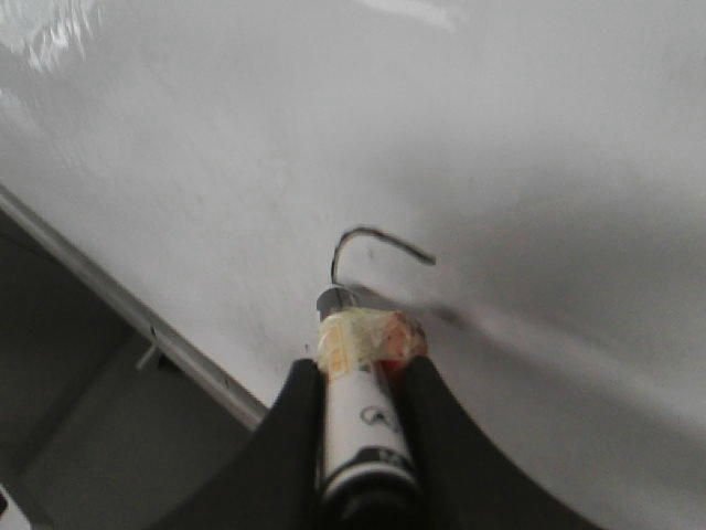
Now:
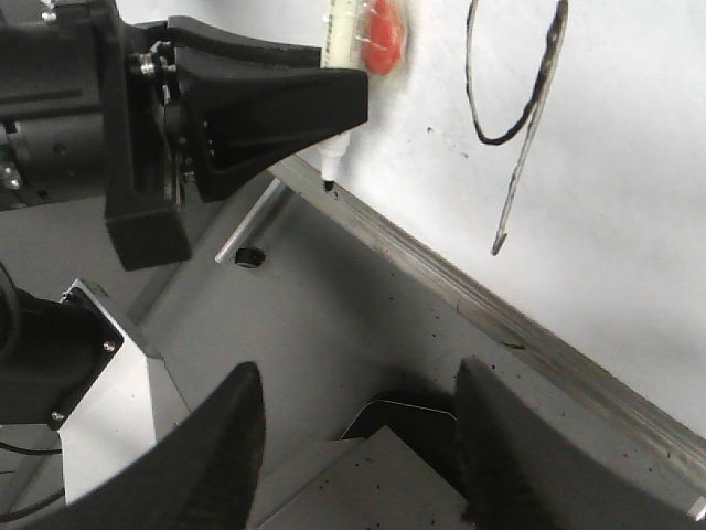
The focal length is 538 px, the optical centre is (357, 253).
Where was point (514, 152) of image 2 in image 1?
hidden
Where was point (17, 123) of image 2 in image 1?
moved
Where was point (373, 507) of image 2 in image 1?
out of view
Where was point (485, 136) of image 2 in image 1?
hidden
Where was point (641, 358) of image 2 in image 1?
out of view
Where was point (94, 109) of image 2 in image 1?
moved
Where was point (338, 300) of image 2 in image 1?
hidden
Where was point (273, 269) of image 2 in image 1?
hidden
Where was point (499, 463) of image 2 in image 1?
on the gripper
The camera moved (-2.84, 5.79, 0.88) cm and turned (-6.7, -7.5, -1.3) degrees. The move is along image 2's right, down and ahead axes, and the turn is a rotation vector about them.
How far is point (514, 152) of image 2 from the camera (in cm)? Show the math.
In image 1: hidden, so can't triangulate
Estimated depth ≈ 20.6 cm
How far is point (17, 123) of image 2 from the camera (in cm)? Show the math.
In image 1: it moved, so can't triangulate
Estimated depth ≈ 18.0 cm
